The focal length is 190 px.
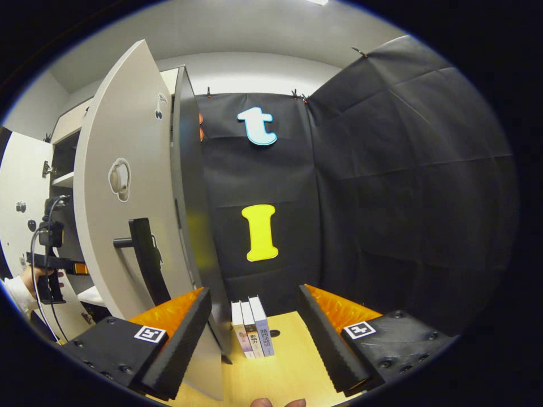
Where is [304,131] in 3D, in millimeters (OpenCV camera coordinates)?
(224, -531, 1099)

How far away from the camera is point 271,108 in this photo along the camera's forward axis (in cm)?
106.1

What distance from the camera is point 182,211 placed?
343mm

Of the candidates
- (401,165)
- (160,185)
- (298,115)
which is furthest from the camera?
(298,115)

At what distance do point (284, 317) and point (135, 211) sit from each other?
893 mm

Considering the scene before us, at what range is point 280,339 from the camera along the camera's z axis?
0.562m

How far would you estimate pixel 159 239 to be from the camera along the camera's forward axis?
0.238 m

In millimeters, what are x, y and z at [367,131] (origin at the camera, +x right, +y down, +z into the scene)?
(457, -374, 700)

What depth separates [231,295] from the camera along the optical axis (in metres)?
0.891

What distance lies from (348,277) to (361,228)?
0.320 meters

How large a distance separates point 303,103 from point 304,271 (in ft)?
4.282

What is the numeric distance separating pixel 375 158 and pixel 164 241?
82.9 centimetres

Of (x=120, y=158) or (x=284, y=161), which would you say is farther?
(x=284, y=161)

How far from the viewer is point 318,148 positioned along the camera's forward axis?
41.77 inches

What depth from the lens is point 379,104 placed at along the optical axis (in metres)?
0.588

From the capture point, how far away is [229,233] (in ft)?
3.002

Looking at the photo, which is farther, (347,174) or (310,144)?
(310,144)
